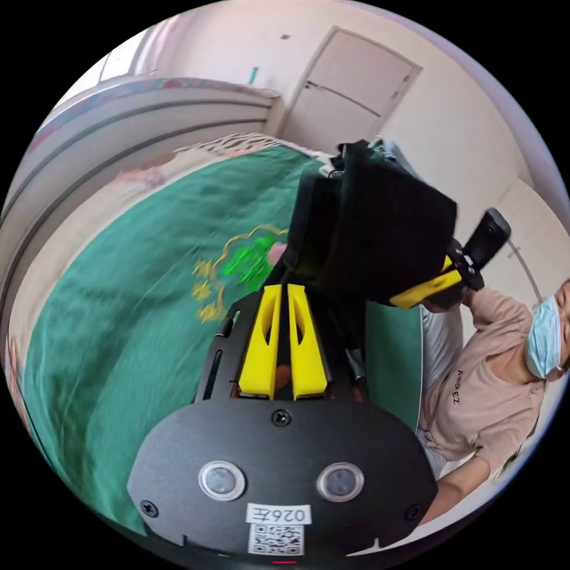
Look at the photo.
Query: how far away is the surface at (386, 309) from the surface at (266, 144)
(Unit: millimetres) Number only.
Result: 1102
Query: How far does the camera sit from the surface at (266, 144) (millimetres)? Number only.
Result: 796
Query: Can you tell how far the surface at (386, 309) is from the camera (millimetres)? Number only.
Result: 460
Query: How far back from the lens is the surface at (141, 320) (millimetres)? Number only.
Result: 222
Query: Can you tell how far the surface at (376, 312) is from the camera (millimetres)? Number only.
Result: 439
Query: Tell me: the surface at (255, 420) or the surface at (235, 208), which is nearer the camera?
Result: surface at (255, 420)
